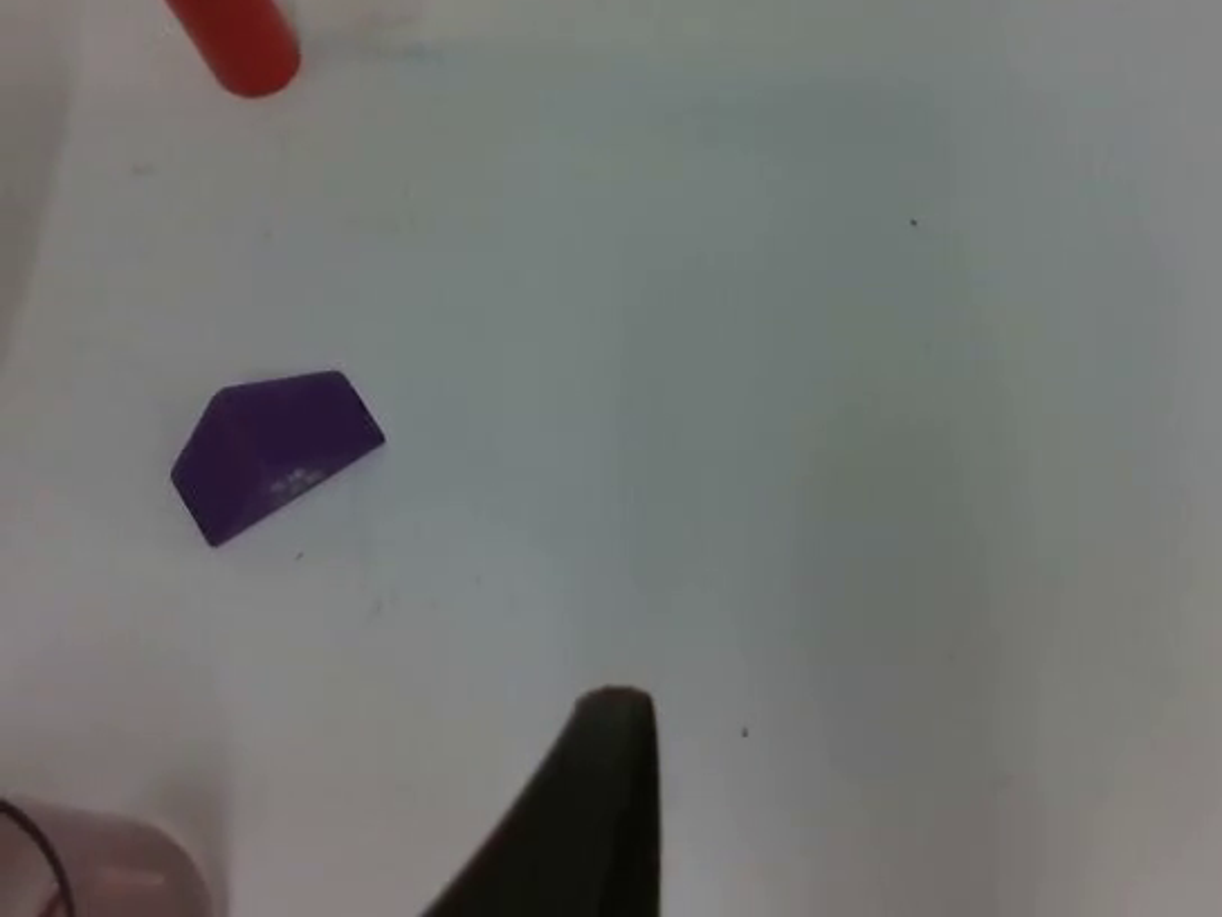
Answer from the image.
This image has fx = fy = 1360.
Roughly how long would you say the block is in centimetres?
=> 5.9 cm
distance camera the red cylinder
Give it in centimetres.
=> 41.8 cm
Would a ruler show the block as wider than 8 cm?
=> No
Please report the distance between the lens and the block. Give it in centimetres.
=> 39.0 cm
